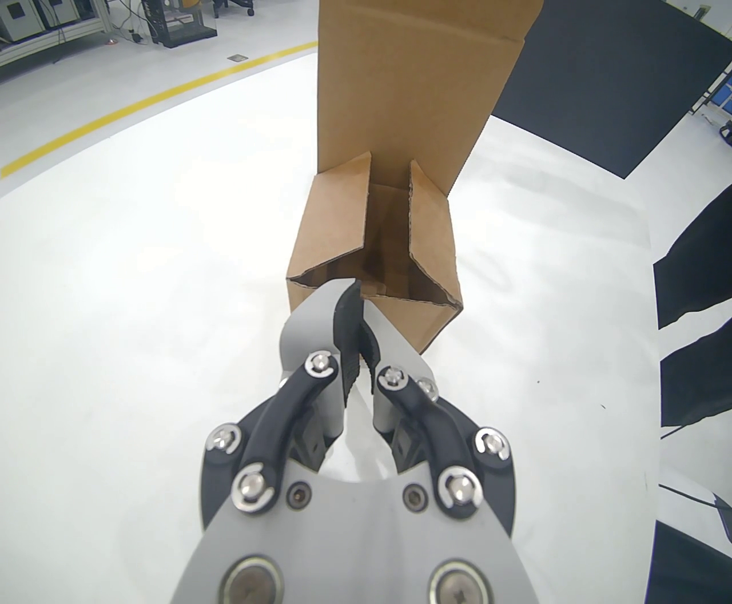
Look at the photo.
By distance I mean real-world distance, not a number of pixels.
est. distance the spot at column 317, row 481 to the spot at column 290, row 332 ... 4.7 cm
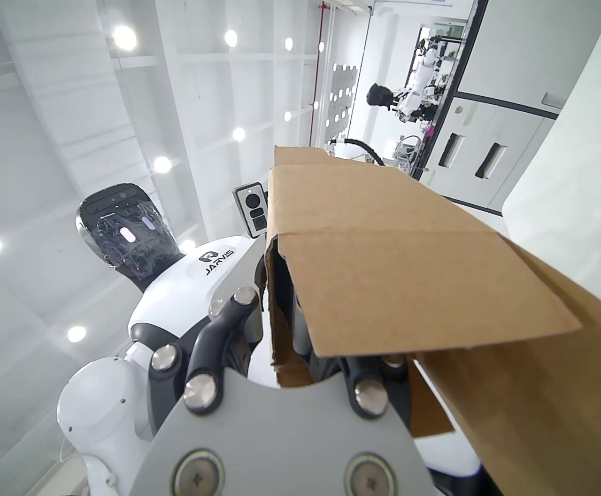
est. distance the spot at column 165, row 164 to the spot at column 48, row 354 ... 265.5 cm
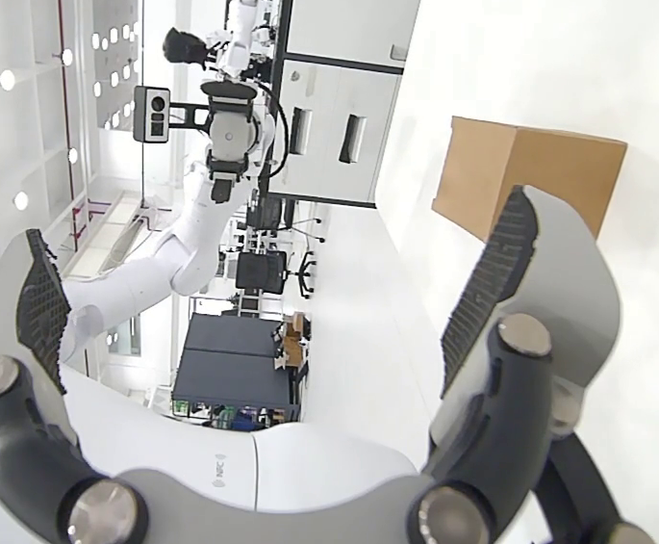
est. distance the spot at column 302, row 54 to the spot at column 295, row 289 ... 509.1 cm
